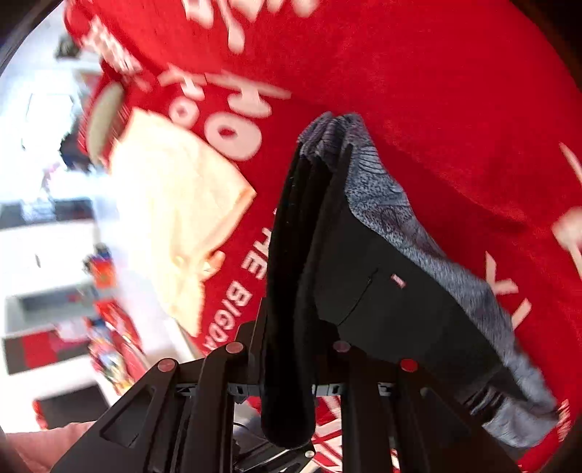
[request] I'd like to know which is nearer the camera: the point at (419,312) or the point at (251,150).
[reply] the point at (419,312)
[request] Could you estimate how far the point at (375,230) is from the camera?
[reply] approximately 20 cm
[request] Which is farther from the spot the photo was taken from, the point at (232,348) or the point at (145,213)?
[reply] the point at (145,213)
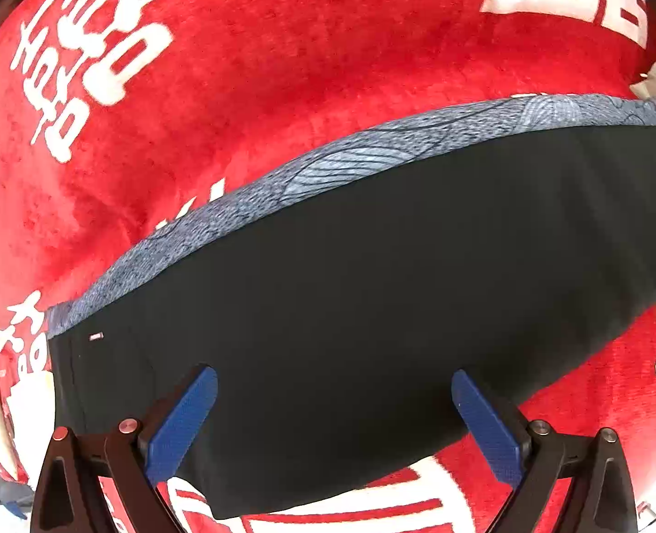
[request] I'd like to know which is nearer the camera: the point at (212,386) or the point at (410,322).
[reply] the point at (212,386)
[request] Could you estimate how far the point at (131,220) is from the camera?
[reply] approximately 22 cm
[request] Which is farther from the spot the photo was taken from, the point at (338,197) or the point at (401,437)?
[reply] the point at (338,197)
